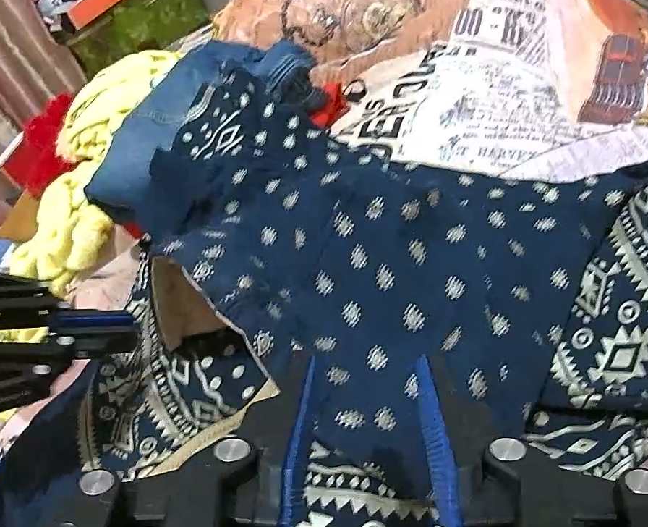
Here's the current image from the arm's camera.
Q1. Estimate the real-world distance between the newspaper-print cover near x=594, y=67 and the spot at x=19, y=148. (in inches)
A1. About 52.1 inches

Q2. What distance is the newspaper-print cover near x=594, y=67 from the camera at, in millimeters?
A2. About 415 millimeters

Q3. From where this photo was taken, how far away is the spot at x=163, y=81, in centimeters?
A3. About 52.0 centimeters

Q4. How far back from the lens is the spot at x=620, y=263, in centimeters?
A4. About 21.5 centimeters

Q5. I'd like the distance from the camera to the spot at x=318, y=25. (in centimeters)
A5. About 61.3 centimeters

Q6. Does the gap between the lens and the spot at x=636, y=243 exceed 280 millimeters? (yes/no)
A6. No

